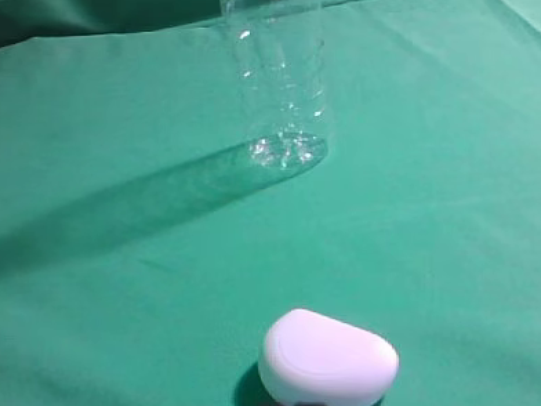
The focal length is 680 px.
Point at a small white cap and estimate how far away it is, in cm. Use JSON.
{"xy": [327, 362], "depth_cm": 26.9}
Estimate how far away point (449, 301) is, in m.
0.322
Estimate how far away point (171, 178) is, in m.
0.431
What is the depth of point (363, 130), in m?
0.442
